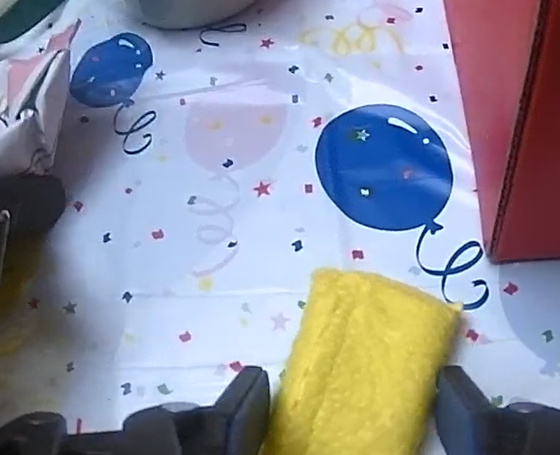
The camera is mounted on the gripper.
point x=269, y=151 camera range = 21.3 centimeters
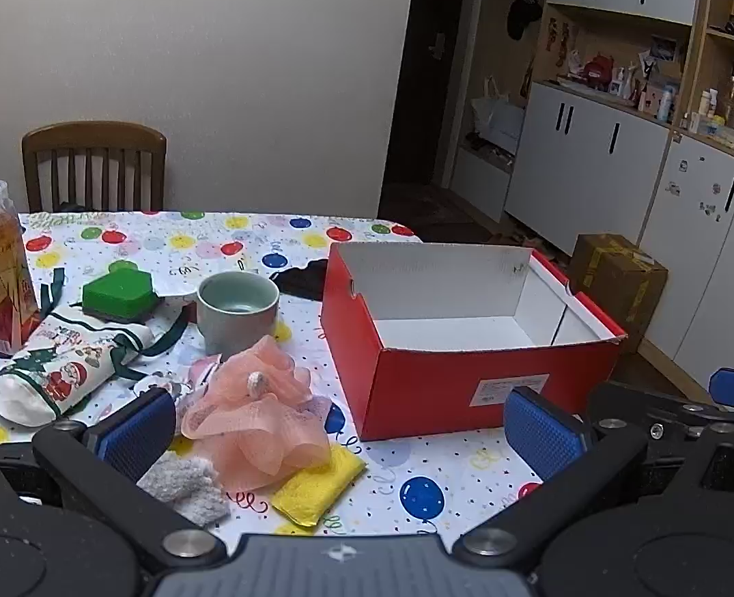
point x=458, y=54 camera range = 300.4 centimeters
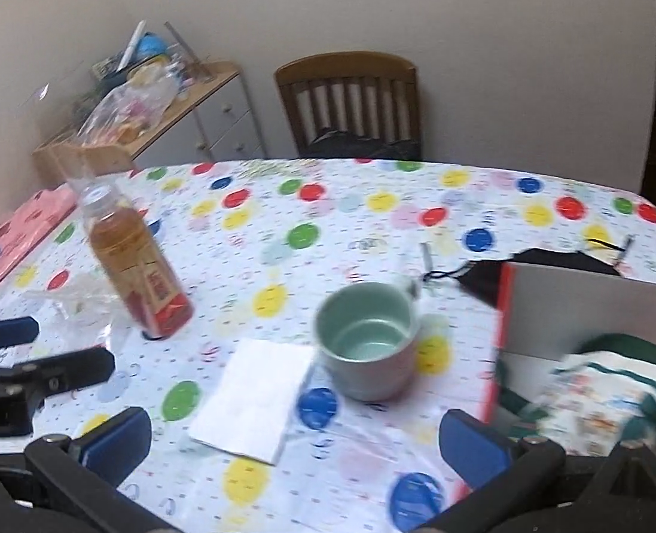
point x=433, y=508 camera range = 28.5 centimeters
